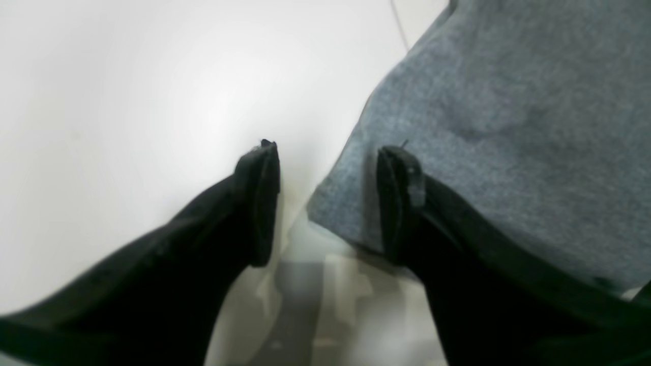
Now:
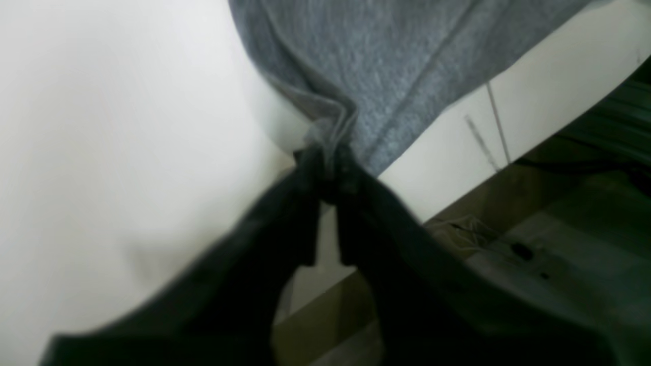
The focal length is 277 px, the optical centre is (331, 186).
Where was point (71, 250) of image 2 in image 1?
out of view
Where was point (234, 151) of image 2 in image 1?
out of view
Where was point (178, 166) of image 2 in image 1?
out of view
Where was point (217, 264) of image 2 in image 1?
on the gripper
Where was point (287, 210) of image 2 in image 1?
on the gripper
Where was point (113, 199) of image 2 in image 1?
out of view
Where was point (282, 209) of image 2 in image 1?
on the gripper
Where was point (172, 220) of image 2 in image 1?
out of view
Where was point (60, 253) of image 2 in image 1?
out of view
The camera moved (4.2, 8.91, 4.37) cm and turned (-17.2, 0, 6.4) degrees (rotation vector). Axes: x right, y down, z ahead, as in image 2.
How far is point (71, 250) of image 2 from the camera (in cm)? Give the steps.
In image 1: out of view, so can't triangulate
Depth: about 13.8 cm
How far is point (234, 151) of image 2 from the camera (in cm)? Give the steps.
In image 1: out of view, so can't triangulate
Depth: about 14.2 cm
